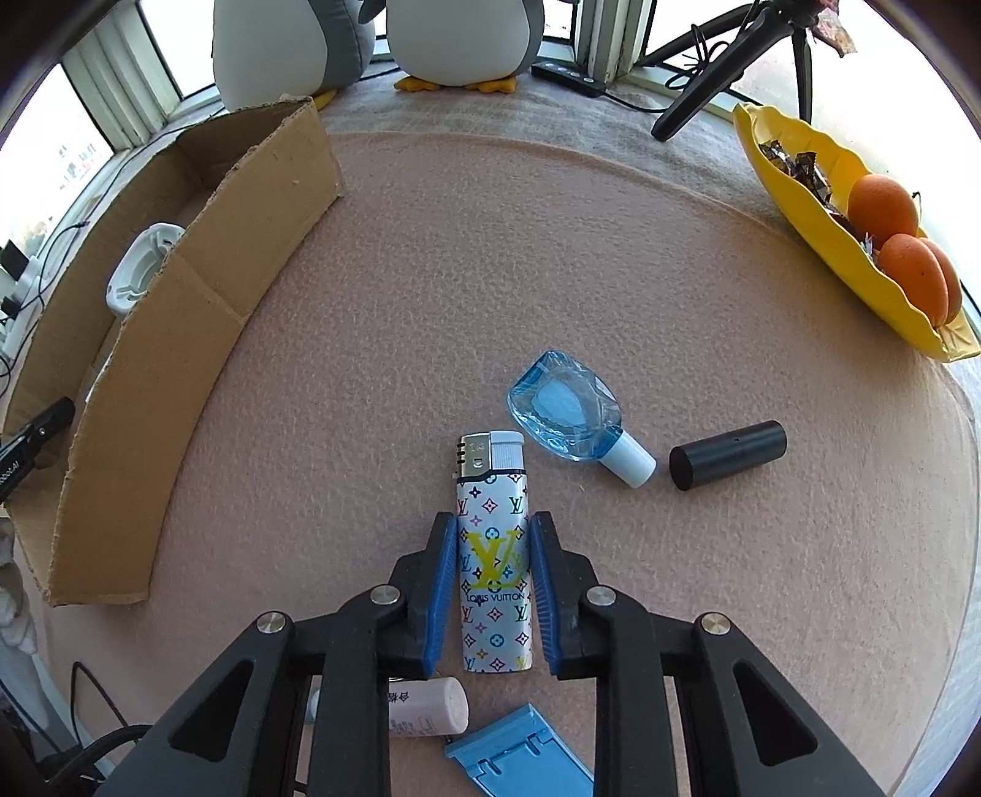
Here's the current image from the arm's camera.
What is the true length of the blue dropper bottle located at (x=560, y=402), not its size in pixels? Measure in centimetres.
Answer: ~5.5 cm
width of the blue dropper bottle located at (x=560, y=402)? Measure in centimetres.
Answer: ~2.8 cm
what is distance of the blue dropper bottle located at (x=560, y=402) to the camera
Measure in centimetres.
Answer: ~12.3 cm
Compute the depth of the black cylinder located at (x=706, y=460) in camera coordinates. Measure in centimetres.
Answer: ~11.8 cm
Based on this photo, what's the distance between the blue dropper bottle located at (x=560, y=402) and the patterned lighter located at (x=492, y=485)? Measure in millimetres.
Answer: ~35 mm
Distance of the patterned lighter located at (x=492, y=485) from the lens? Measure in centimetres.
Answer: ~11.7 cm
